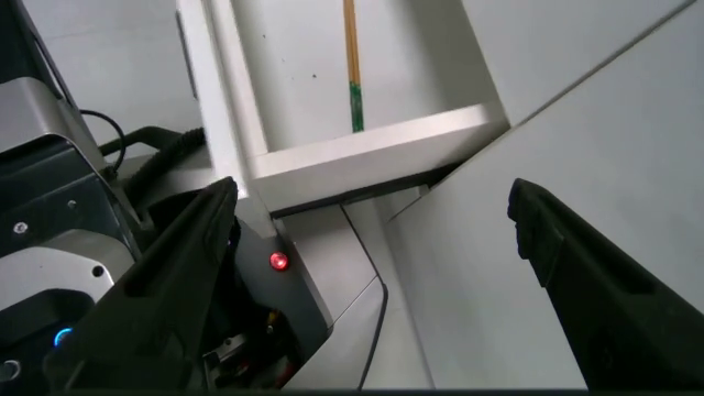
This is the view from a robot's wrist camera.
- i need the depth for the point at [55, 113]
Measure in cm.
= 25.1
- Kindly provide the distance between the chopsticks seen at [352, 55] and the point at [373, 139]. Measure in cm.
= 21.3
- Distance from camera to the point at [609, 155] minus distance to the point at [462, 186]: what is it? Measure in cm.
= -16.9
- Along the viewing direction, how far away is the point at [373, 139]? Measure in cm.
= 28.7
